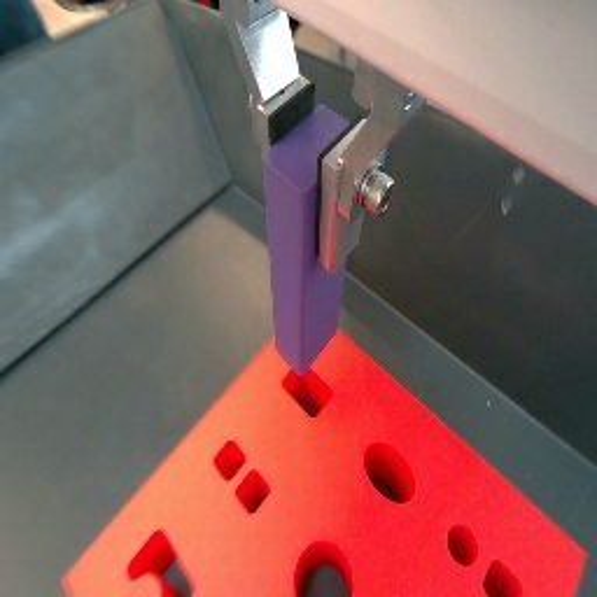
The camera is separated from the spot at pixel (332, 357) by thirty centimetres.
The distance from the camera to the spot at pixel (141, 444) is thirty-two centimetres.
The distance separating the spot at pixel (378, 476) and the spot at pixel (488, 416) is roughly eleven centimetres.
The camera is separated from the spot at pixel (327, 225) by thirteen centimetres.
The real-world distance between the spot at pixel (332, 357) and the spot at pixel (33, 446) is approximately twenty-eight centimetres.
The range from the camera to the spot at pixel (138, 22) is forty-six centimetres.
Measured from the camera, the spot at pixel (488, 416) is thirty-one centimetres away.
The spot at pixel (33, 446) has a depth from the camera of thirty-three centimetres.
